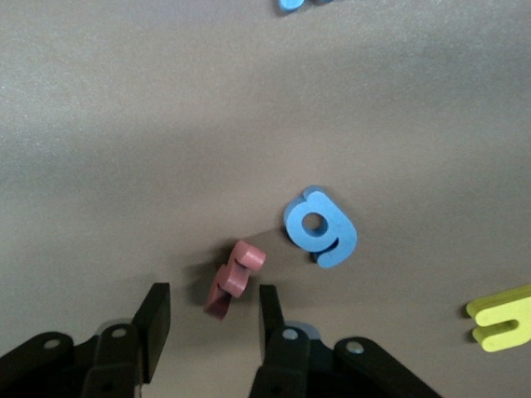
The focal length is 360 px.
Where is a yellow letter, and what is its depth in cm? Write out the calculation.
Position in the image: (504, 315)
Endpoints: (496, 293), (511, 346)
Size in the image = √((511 − 496)² + (346 − 293)²) = 55 px
True size ≈ 2.5 cm
Distance = focal length × true size / size in the image = 360 × 2.5 / 55 = 16.4 cm
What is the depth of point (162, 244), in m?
0.164
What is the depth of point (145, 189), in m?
0.158
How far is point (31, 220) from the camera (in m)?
0.164
